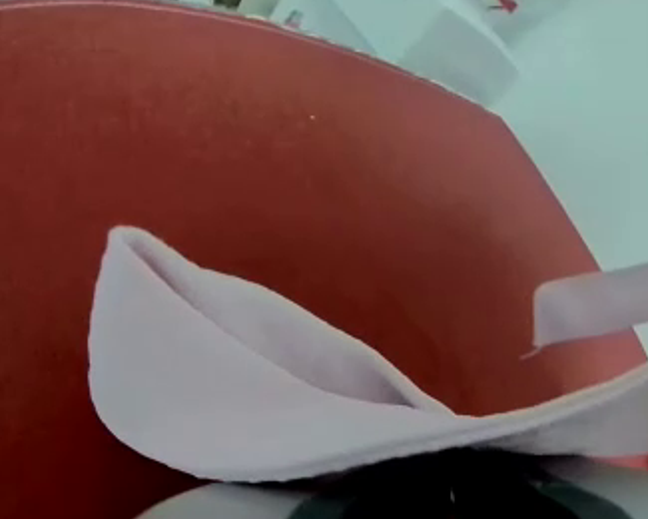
The actual distance between the spot at pixel <625, 134> and the spot at pixel <615, 232> is close to 17.2cm.
Behind the spot at pixel <244, 198>, at a greater camera distance, sits the spot at pixel <373, 242>, by 2.0cm.
Between the spot at pixel <325, 160> and the spot at pixel <625, 134>, the greater distance from the camera belongs to the spot at pixel <625, 134>.
The distance from the camera to the spot at pixel <615, 232> is 34.9cm.
The depth of the spot at pixel <515, 374> is 13.3cm.
The segment joining the spot at pixel <373, 242> and the spot at pixel <325, 160> has a length of 4.7cm.
